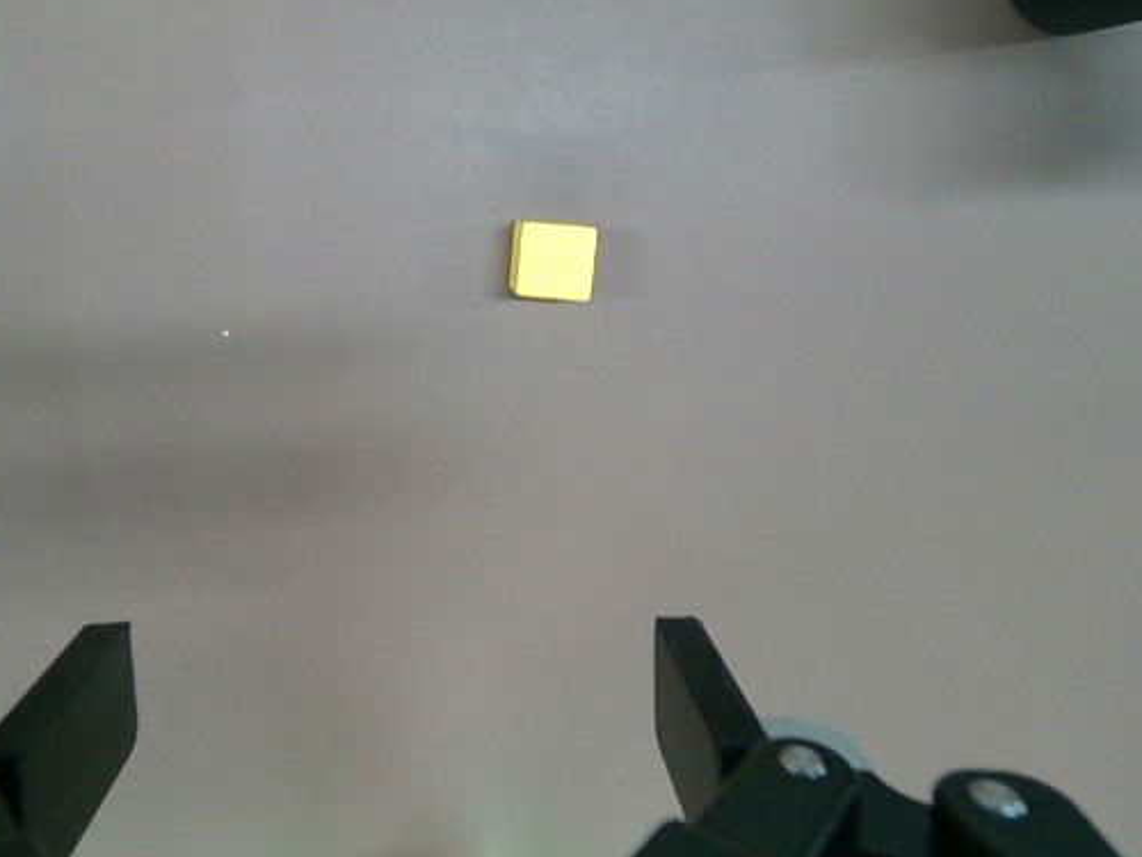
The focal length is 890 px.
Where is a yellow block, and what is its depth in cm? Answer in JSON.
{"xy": [551, 266], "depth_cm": 59.0}
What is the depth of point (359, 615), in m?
0.664
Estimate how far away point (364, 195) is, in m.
0.626
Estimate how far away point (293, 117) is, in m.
0.617
